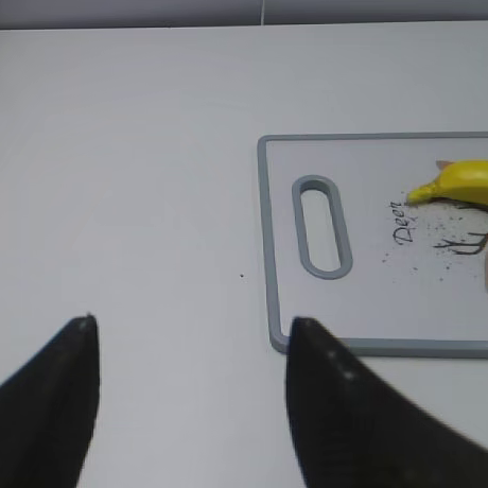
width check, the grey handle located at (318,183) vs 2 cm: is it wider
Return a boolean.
True
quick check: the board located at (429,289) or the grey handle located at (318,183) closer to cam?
The board.
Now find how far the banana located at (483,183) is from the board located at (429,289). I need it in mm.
Roughly 104 mm.
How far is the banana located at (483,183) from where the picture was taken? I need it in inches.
Roughly 17 in.
